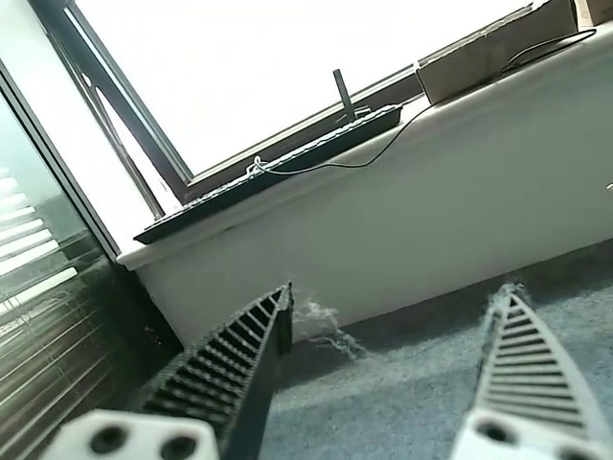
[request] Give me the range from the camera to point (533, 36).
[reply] ~19.6 inches
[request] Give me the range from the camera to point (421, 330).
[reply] ~20.7 inches
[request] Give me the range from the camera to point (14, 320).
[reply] ~20.8 inches
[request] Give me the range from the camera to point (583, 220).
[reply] ~23.3 inches
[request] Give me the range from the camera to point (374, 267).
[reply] ~26.1 inches
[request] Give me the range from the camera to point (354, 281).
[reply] ~26.8 inches
